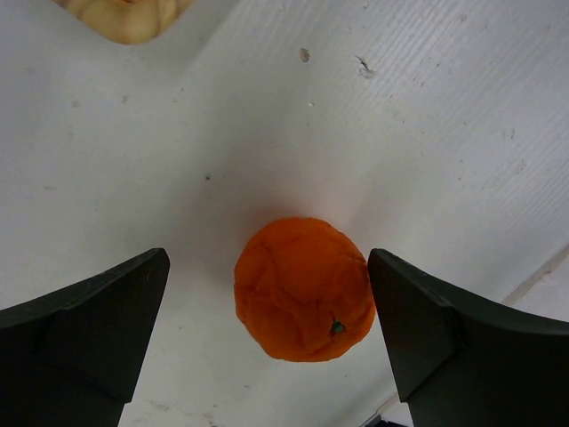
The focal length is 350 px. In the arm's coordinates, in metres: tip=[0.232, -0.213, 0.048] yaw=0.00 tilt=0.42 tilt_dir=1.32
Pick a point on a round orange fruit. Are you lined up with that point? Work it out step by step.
Round orange fruit: pixel (304, 302)
Where the gripper would land: (266, 257)
Gap right in the picture ~ 0.013 m
Gap up in the picture ~ -0.009 m
Picture right, in the arm's axes = (cos(yaw), sin(yaw)) = (cos(0.00), sin(0.00)) = (1.000, 0.000)
Picture up, in the arm's axes = (-sin(yaw), cos(yaw)) = (0.000, 1.000)
Move = gap right * picture right + gap up * picture up = 0.013 * (1.000, 0.000) + (-0.009) * (0.000, 1.000) = (0.013, -0.009) m
New position = tip + move = (0.232, -0.213) + (0.013, -0.009) = (0.245, -0.222) m
Distance to move = sqrt(0.013**2 + (-0.009)**2) = 0.016 m
Lined up (within 0.02 m)? 0.016 < 0.02, so yes
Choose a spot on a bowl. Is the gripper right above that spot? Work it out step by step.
Bowl: pixel (124, 18)
Where the gripper would land: (266, 257)
Gap right in the picture ~ -0.039 m
Gap up in the picture ~ 0.090 m
Picture right, in the arm's axes = (cos(yaw), sin(yaw)) = (cos(0.00), sin(0.00)) = (1.000, 0.000)
Picture up, in the arm's axes = (-sin(yaw), cos(yaw)) = (0.000, 1.000)
Move = gap right * picture right + gap up * picture up = -0.039 * (1.000, 0.000) + 0.090 * (0.000, 1.000) = (-0.039, 0.090) m
New position = tip + move = (0.232, -0.213) + (-0.039, 0.090) = (0.193, -0.123) m
Distance to move = sqrt((-0.039)**2 + 0.090**2) = 0.098 m
Lined up (within 0.02 m)? 0.098 >= 0.02, so no
